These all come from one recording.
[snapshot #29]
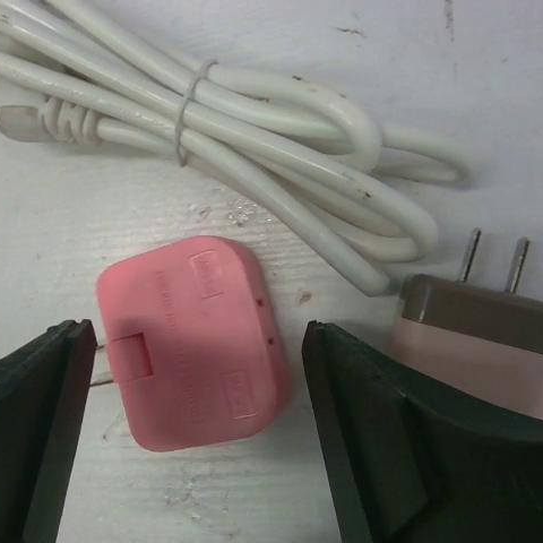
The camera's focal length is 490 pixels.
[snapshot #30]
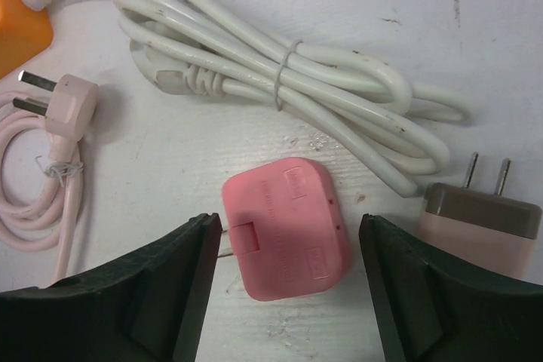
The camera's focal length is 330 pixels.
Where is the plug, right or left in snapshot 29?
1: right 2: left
1
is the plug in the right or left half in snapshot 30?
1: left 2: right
2
